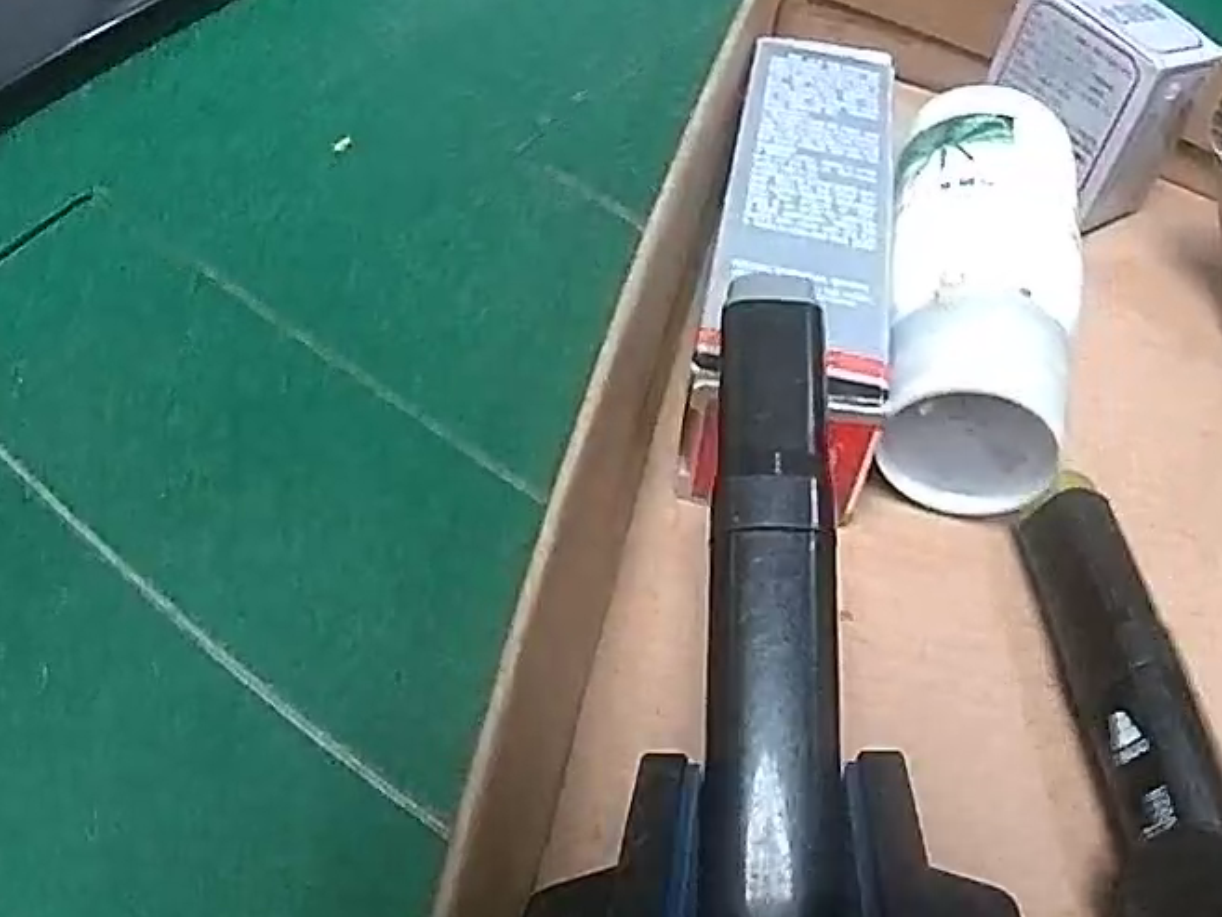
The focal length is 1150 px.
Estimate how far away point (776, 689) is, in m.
0.118
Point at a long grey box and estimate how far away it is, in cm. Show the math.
Pixel: (804, 211)
Edges: (710, 260), (889, 282)
Apparent size = √((889 − 710)² + (282 − 260)²) = 180 px
True size ≈ 2.7 cm
Depth = focal length × true size ÷ apparent size = 1150 × 2.7 ÷ 180 = 17.2 cm
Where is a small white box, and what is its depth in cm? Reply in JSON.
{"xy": [1107, 71], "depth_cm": 20.6}
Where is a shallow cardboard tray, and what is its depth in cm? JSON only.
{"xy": [549, 545], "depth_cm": 11.7}
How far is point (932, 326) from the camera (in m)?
0.162
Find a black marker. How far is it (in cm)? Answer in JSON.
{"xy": [767, 583], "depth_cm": 12.4}
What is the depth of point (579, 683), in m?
0.140
